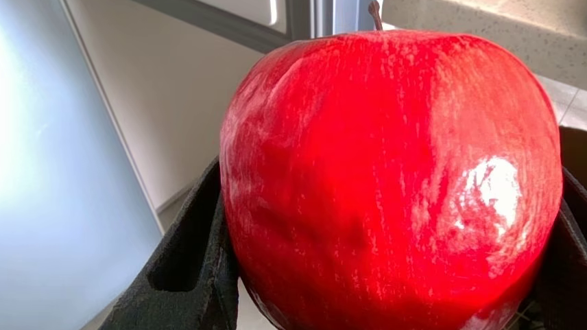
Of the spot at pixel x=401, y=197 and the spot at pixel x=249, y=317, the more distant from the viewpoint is the spot at pixel x=249, y=317.
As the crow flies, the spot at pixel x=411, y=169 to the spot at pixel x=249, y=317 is 1080 millimetres.
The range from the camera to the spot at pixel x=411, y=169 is 67 millimetres.
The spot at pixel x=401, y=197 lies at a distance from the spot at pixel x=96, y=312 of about 1163 millimetres.
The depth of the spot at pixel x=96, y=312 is 1077 millimetres.
